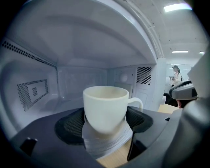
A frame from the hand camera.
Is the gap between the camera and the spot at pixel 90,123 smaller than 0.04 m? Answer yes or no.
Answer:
no
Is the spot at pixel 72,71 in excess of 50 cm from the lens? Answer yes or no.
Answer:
no
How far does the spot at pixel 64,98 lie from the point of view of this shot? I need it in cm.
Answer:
roughly 20.2 cm
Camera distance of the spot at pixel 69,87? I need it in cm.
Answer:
roughly 21.9 cm
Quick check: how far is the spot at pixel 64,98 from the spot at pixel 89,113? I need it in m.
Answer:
roughly 0.236 m
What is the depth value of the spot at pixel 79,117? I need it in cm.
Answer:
roughly 5.9 cm
